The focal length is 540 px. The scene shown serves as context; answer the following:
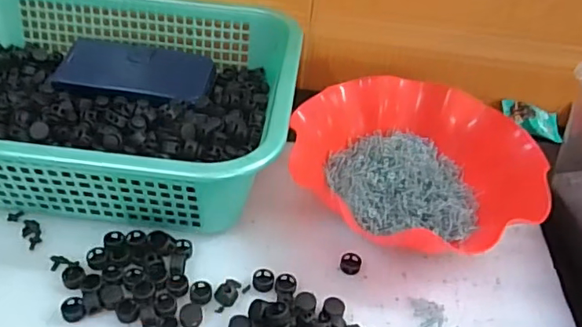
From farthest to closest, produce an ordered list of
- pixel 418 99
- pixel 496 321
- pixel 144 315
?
pixel 418 99, pixel 496 321, pixel 144 315

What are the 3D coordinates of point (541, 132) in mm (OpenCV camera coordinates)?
(297, -37, 642)

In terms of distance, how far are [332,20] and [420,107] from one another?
14.9 centimetres

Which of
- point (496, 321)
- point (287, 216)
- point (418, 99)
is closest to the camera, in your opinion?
point (496, 321)

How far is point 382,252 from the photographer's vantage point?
47.2cm

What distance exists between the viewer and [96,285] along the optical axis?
1.354 feet

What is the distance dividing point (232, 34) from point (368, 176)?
0.797 feet

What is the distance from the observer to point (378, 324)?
41.9 centimetres

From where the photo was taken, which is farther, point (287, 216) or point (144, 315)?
point (287, 216)

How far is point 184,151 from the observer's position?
0.47 meters

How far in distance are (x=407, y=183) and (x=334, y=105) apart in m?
0.11

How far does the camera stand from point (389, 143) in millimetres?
543

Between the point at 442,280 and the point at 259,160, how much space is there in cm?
19.2

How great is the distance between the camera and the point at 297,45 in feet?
1.79

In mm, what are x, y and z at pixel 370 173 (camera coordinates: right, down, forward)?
(75, 10, 510)

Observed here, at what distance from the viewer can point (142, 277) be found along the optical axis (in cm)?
42.3

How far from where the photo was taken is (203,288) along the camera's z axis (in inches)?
16.63

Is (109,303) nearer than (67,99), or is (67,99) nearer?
(109,303)

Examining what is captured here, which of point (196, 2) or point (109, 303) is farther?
point (196, 2)

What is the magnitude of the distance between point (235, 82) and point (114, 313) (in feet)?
0.96

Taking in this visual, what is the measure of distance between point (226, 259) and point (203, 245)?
0.083ft

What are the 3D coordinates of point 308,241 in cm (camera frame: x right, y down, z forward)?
(1.5, 6.9, 48.2)

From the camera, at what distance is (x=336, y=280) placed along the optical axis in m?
0.45
